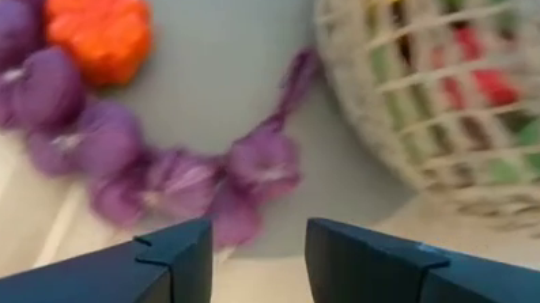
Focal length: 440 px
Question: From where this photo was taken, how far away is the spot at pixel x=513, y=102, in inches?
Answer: 8.9

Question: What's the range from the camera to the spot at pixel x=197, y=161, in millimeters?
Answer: 292

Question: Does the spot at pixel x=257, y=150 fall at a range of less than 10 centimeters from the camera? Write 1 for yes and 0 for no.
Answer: 0

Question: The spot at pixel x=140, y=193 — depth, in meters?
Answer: 0.288

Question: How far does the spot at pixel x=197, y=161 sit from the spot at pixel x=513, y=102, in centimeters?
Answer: 18.1

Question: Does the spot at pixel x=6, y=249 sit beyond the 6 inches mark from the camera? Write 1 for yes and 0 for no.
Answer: 1

